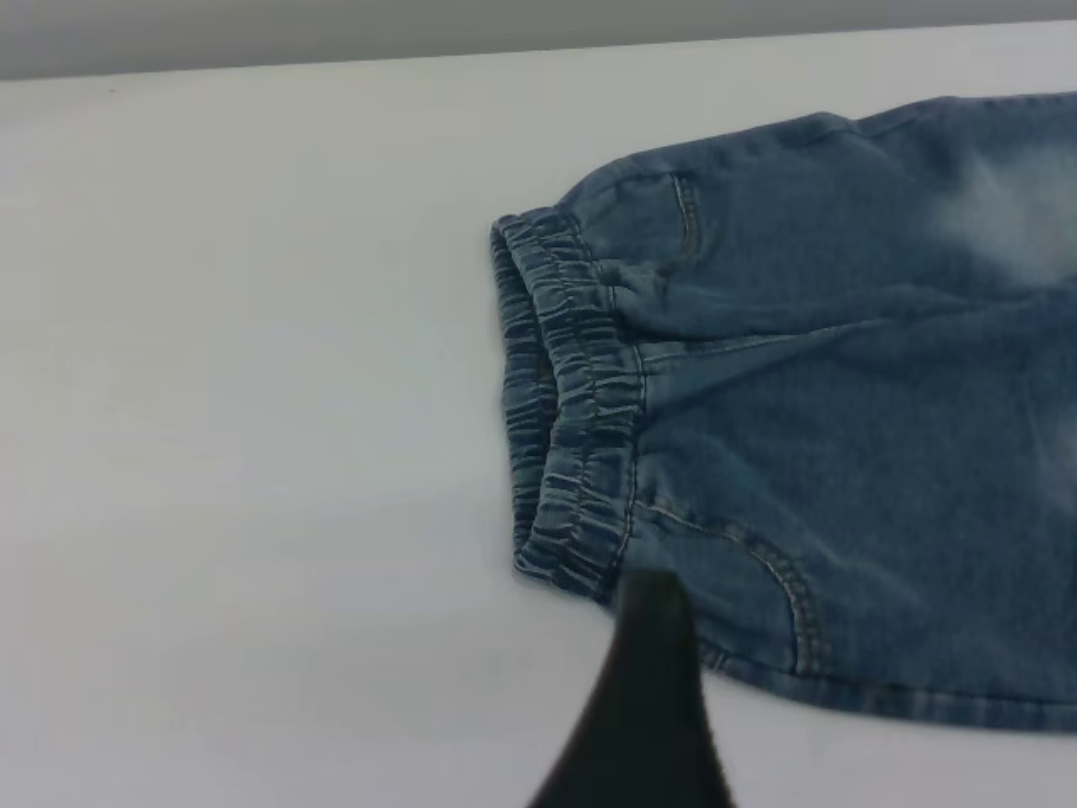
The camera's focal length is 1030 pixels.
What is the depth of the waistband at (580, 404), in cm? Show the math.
Real size ≈ 7.1 cm
Edge pixels: (503, 410), (644, 400)
Size in the image = √((644 − 503)² + (410 − 400)²) = 141 px
Depth = focal length × real size ÷ size in the image = 1030 × 7.1 ÷ 141 = 51.9 cm
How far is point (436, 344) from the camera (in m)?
0.553
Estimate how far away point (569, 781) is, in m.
0.084
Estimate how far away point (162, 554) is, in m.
0.475
